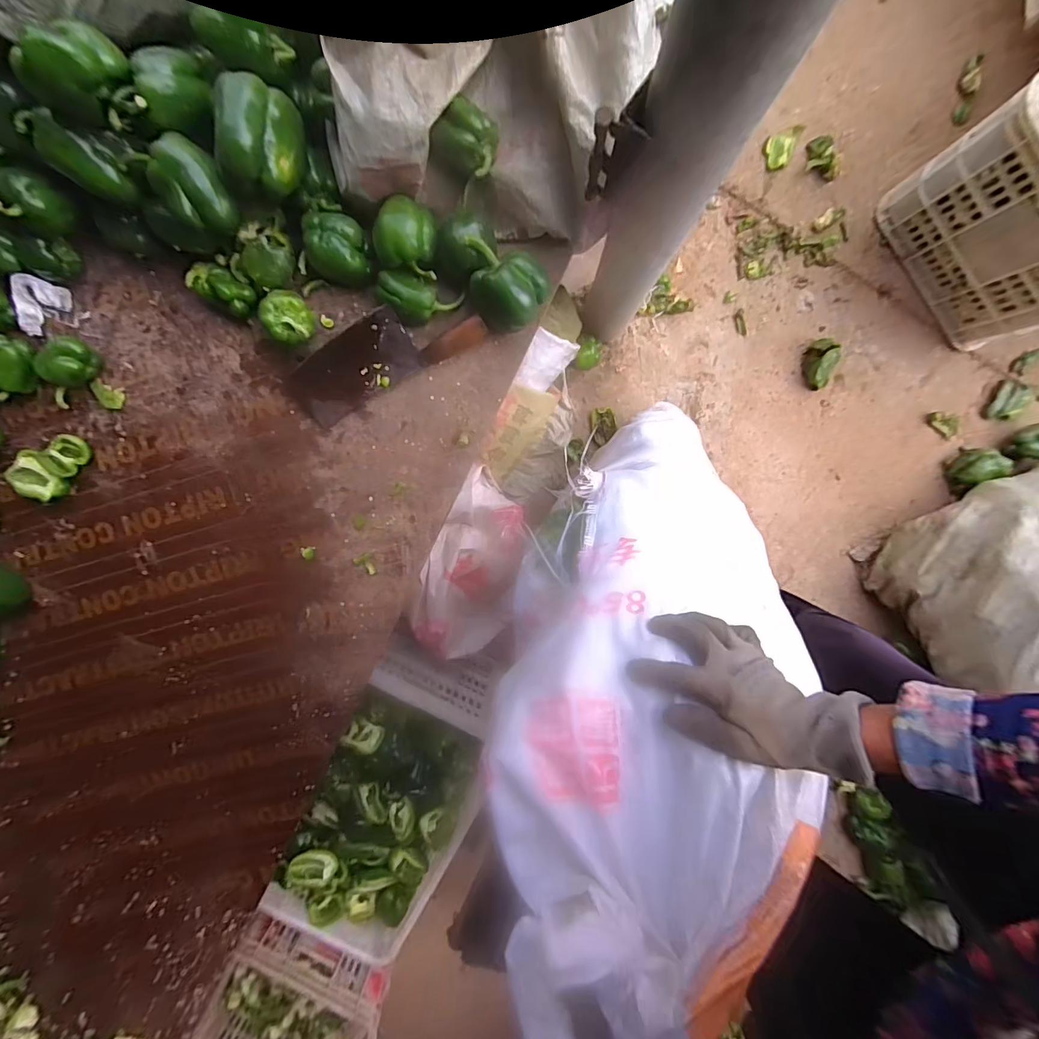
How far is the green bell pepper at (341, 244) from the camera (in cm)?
56.2
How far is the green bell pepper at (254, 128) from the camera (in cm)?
47.5
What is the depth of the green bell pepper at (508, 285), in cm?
55.8
